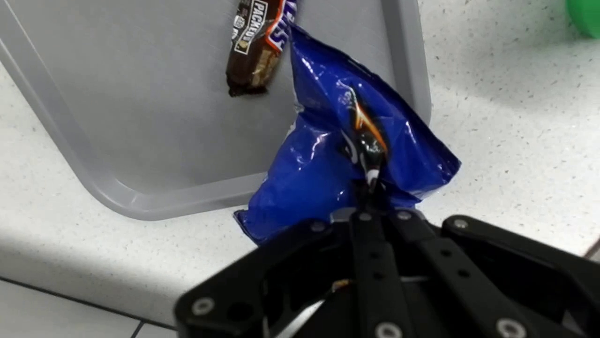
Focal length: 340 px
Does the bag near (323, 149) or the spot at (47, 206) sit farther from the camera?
The spot at (47, 206).
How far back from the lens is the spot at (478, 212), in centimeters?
29.4 cm.
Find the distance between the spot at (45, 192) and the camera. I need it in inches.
13.6 in.
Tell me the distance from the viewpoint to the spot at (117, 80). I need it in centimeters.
27.5 cm.
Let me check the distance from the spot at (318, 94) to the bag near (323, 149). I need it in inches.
1.0 in.
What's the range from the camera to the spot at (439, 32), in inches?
9.1 in.
